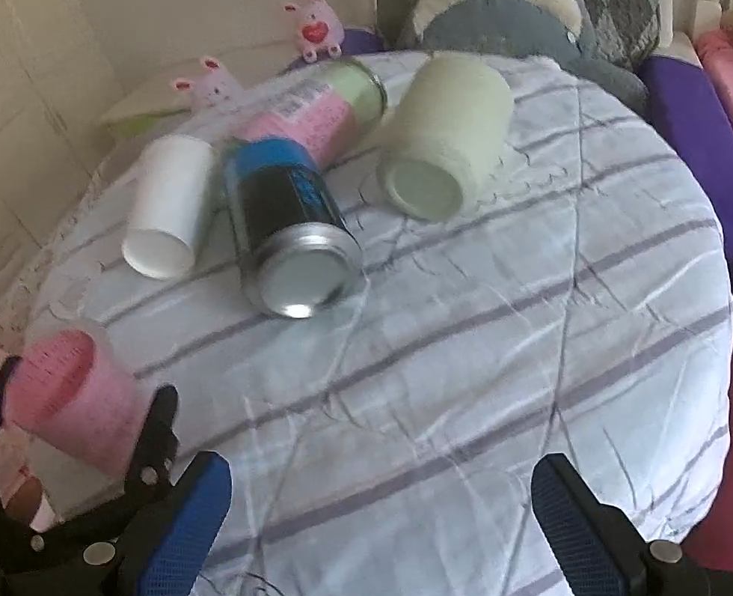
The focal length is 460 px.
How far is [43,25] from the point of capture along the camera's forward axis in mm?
1357

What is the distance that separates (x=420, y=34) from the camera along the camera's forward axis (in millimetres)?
892

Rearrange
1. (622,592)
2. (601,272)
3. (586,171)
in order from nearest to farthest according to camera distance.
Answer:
(622,592) → (601,272) → (586,171)

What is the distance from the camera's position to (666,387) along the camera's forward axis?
0.186m

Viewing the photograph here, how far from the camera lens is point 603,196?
0.275 meters

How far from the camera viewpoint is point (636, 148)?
0.996 ft

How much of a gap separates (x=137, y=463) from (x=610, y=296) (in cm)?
24.3

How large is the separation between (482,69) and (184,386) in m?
0.279

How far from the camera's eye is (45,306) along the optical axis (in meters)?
0.336

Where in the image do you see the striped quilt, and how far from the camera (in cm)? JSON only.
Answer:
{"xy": [463, 351], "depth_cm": 22.1}

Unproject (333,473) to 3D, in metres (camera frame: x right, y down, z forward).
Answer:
(-0.015, 0.077, 0.194)

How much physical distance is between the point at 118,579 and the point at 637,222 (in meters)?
0.304

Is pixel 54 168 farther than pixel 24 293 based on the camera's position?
Yes

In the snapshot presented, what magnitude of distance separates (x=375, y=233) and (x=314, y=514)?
17.6cm

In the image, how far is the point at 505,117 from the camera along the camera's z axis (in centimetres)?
28.7

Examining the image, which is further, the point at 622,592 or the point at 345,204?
the point at 345,204

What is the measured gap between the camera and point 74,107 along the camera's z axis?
1646mm

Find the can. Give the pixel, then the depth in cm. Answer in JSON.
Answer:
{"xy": [291, 231], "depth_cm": 22.3}

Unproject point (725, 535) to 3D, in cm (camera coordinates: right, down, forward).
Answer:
(39.2, 24.7, 33.7)
